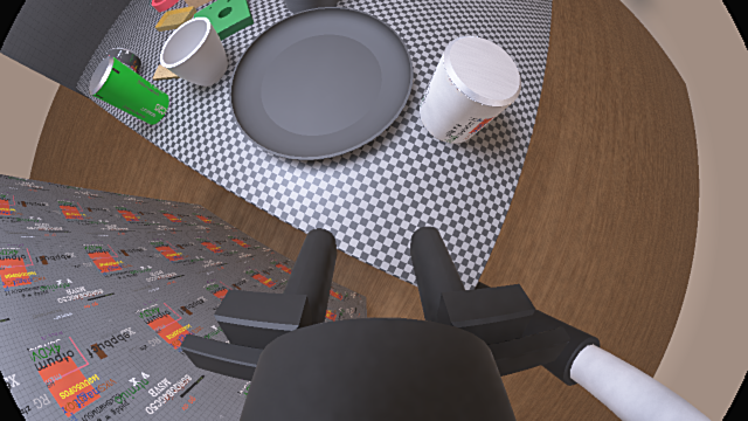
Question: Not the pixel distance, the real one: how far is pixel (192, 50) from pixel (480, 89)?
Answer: About 37 cm.

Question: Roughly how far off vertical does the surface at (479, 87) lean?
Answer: About 89 deg.

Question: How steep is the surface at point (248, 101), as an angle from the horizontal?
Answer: About 24 deg.

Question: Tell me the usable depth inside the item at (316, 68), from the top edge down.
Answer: About 2 cm.

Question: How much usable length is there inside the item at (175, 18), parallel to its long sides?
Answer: About 9 cm.

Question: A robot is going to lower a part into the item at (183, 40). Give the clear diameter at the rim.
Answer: About 7 cm.

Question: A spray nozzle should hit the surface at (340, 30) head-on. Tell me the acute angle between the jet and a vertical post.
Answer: About 16 deg.

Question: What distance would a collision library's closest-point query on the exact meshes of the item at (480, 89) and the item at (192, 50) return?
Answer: About 26 cm.

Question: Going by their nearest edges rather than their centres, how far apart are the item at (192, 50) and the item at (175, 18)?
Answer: About 13 cm.

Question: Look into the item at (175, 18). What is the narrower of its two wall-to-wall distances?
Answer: About 4 cm.

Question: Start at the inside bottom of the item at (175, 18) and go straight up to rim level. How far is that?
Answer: About 1 cm.

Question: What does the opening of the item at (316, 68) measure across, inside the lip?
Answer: About 22 cm.

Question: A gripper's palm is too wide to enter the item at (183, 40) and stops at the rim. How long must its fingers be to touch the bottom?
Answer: About 7 cm.

